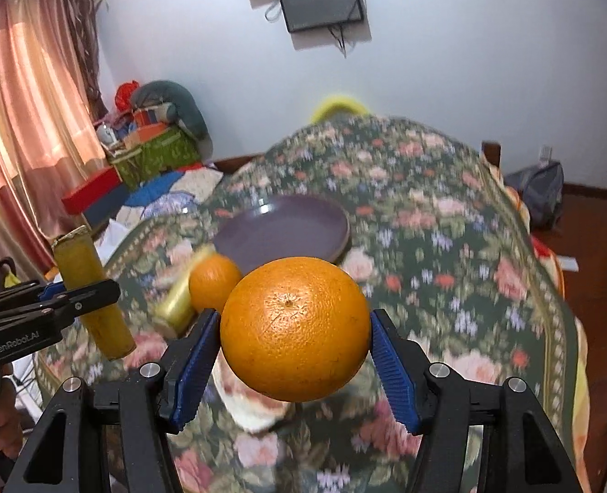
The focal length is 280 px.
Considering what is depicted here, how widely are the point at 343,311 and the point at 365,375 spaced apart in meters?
0.14

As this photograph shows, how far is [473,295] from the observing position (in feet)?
0.86

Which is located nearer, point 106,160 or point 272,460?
point 272,460

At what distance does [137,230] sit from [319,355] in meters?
0.57

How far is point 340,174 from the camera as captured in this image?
0.54 m

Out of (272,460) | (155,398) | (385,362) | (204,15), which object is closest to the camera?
(155,398)

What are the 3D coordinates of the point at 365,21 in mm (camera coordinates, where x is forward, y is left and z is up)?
(1051, -322, 1108)

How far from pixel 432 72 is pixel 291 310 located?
1.52 meters

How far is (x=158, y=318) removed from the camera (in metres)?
0.26

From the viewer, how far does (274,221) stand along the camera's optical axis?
16.49 inches

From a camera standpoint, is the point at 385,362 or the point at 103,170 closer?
the point at 385,362

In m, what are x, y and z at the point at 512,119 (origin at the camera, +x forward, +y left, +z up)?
(1.113, -1.145, 0.685)

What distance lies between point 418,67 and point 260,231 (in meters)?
1.31

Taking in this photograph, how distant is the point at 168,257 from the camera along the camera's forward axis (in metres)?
0.39

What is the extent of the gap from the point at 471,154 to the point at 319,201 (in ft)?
1.35

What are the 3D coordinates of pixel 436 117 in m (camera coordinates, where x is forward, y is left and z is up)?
(1.280, -0.716, 0.681)

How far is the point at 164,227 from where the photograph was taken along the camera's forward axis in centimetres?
46.2

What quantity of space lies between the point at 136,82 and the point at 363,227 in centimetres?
209.7

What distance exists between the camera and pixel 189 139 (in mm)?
1694

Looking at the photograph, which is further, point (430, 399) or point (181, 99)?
point (181, 99)

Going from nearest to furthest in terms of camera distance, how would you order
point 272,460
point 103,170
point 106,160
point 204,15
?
point 272,460 < point 103,170 < point 204,15 < point 106,160

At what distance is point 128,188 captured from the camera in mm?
1595

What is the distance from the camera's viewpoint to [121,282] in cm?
34.9
